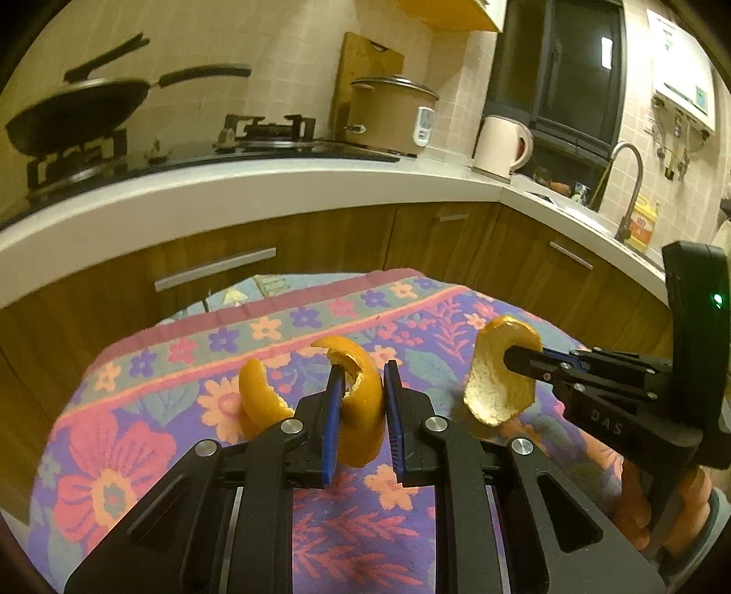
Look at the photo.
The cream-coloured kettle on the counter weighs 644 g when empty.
Between the point at x=381, y=151 and the curled orange peel at x=363, y=411, how far is it, in m? Answer in a sentence. Measured in 3D, the distance from the curled orange peel at x=363, y=411 to the point at x=381, y=151 is 0.785 m.
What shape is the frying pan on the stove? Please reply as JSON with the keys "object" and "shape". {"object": "frying pan", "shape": "round"}
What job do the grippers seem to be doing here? Picking up pieces of orange peel
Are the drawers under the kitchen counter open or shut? The drawers under the counter are shut.
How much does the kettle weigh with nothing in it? 644 g
What's the camera's distance to the point at x=402, y=218, in m? Answer in a sentence. Seen from the camera, the point at x=402, y=218 lies at a depth of 0.468 m.
Which is at less depth: the point at x=421, y=178 or the curled orange peel at x=363, y=411? Answer in a sentence. For the point at x=421, y=178 versus the curled orange peel at x=363, y=411, closer to the camera is the curled orange peel at x=363, y=411.
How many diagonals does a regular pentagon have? A regular pentagon has five diagonals.
